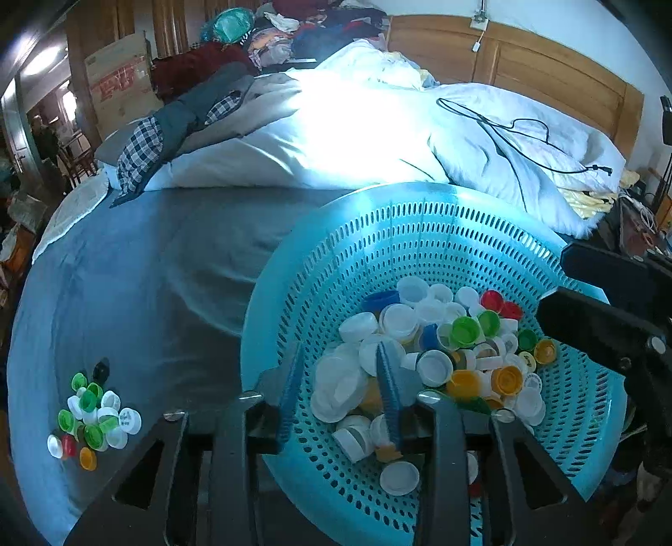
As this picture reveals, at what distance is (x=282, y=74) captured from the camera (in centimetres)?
69.6

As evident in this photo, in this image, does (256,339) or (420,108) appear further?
(420,108)

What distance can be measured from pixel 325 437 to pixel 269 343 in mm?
85

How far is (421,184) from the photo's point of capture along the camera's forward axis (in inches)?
10.54

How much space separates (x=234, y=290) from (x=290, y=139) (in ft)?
1.264

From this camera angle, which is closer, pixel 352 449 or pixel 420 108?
pixel 352 449

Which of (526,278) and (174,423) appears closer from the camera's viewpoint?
(174,423)

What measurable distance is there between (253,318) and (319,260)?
89 mm

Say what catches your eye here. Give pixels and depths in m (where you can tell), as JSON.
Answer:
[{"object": "turquoise perforated basket", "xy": [420, 235], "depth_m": 0.292}, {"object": "large white cap", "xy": [340, 386], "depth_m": 0.194}, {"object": "white duvet", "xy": [357, 138], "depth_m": 0.473}, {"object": "black cable", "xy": [504, 138]}]

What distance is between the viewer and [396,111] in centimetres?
49.0

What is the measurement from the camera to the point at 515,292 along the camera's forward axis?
0.276m

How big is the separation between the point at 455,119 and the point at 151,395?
0.722 meters

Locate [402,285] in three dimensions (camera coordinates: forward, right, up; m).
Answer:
(0.289, 0.076, -0.001)

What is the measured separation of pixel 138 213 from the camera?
0.462 m

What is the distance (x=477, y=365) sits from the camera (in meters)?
0.209

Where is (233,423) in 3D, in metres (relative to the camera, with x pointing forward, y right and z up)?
(0.066, -0.031, -0.042)

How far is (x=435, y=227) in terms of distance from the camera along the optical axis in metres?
0.287

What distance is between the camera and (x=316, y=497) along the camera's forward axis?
0.100m
